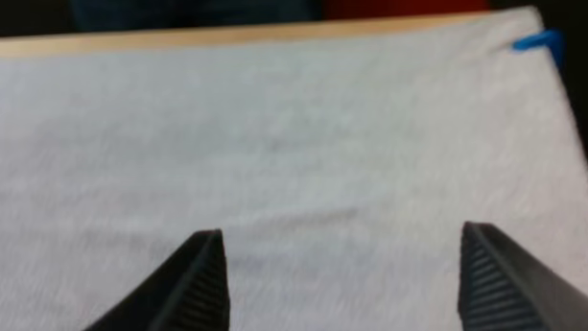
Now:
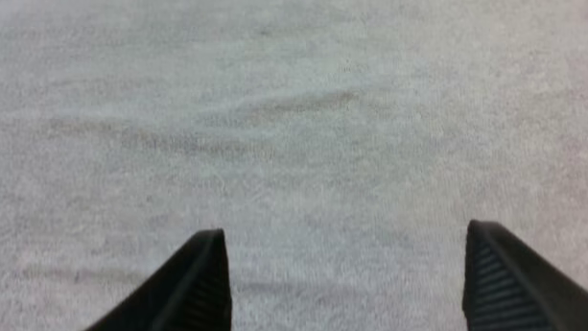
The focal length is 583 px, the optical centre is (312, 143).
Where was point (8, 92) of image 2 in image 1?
[42, 202]
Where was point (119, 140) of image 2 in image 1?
[147, 253]
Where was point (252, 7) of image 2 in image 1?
[265, 120]
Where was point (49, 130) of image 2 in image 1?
[82, 242]
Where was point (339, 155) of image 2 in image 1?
[346, 273]
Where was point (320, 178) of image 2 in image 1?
[331, 296]
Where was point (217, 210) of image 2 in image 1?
[238, 327]
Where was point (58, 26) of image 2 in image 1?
[87, 135]
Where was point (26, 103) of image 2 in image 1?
[60, 213]
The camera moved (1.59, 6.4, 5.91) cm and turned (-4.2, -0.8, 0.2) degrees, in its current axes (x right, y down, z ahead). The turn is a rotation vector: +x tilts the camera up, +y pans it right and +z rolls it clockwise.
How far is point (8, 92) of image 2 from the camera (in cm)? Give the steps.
In image 1: (42, 202)
Lens distortion: small
Corrected for the turn = (42, 202) rotated by (4.2, 0.8, -0.2) degrees = (53, 160)
Disparity in y = 160 - 92 = 68 px
Pixels from centre = 160 - 143 = 17 px
Depth = (focal length * move down - pixels from centre * move ahead) / disparity = (583 * 6.4 - 17 * 5.91) / 68 = (3731.2 - 100.47) / 68 = 3630.73 / 68 = 53.4 cm
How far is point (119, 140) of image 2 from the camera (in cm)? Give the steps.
In image 1: (147, 253)
Lens distortion: small
Corrected for the turn = (147, 253) rotated by (4.2, 0.8, -0.2) degrees = (158, 209)
Disparity in y = 209 - 140 = 69 px
Pixels from centre = 209 - 143 = 66 px
Depth = (focal length * move down - pixels from centre * move ahead) / disparity = (583 * 6.4 - 66 * 5.91) / 69 = (3731.2 - 390.06) / 69 = 3341.14 / 69 = 48.4 cm
